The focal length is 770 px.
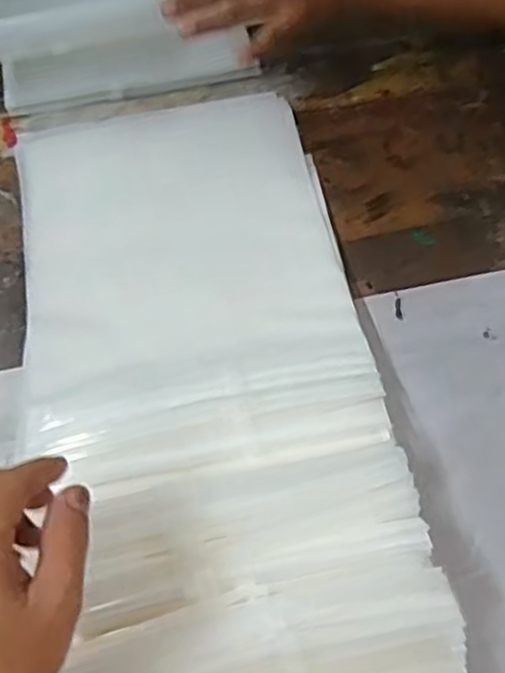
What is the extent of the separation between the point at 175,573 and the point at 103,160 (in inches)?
16.36

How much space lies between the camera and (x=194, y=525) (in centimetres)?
48.1

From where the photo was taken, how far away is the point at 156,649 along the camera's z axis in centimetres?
44.0

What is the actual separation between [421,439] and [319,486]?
0.368ft

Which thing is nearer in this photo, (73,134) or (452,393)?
(452,393)

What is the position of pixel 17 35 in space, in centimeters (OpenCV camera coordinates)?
(-24.0, -31.1, 82.5)

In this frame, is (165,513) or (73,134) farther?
(73,134)

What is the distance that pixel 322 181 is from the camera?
27.89 inches

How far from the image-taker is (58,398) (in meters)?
0.562

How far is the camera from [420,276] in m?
0.663

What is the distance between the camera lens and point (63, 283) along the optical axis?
633 mm

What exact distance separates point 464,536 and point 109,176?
17.24 inches

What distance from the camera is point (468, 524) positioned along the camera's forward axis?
53.1 centimetres

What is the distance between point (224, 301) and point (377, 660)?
295mm

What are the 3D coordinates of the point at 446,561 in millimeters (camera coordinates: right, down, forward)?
(136, 158, 524)

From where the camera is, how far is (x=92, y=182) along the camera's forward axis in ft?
2.313

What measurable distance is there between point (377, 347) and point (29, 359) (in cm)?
27.1

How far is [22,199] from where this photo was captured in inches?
27.93

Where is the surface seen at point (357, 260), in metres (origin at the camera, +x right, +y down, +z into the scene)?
(0.093, -0.066, 0.668)

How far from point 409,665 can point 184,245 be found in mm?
376

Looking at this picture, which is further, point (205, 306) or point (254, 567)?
point (205, 306)

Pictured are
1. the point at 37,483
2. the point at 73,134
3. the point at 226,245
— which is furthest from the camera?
the point at 73,134

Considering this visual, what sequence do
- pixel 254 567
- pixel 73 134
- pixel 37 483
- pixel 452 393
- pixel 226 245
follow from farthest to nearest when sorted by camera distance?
pixel 73 134
pixel 226 245
pixel 452 393
pixel 254 567
pixel 37 483
